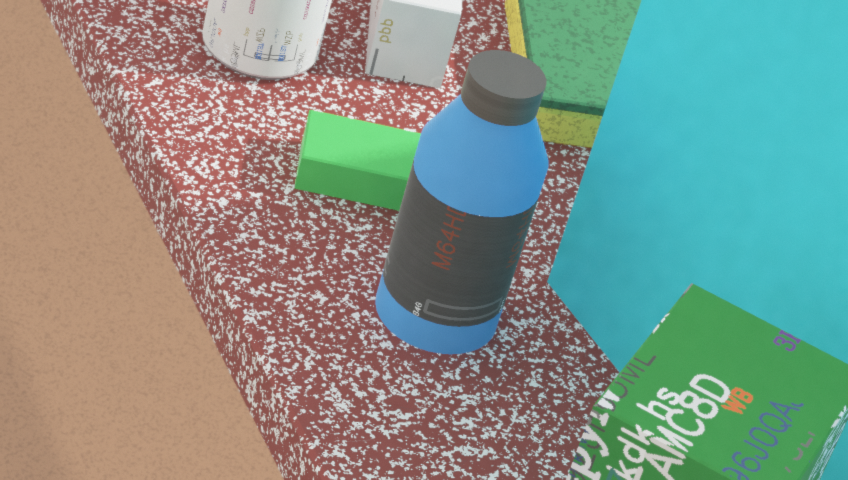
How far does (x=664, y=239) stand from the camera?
920mm

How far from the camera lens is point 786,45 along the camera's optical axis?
0.839 metres

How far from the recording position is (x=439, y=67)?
1.078 meters

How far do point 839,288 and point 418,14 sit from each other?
11.50 inches

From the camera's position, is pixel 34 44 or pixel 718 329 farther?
pixel 34 44

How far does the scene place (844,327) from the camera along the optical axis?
83.8 cm

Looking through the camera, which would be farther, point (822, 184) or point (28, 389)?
point (28, 389)

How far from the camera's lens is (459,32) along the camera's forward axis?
1.125 m

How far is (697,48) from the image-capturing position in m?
0.883

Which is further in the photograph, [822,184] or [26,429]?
[26,429]

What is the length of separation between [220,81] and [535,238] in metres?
0.158

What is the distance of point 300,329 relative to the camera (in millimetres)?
939

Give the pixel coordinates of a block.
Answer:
(355,160)

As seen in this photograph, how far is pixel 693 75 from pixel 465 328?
0.138 metres

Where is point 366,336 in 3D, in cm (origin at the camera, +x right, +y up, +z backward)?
(-2.3, -3.8, -94.4)

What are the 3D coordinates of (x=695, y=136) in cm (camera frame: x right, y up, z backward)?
(10.2, 3.9, -89.3)

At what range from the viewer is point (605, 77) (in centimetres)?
107.7

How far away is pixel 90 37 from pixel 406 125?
0.146 meters
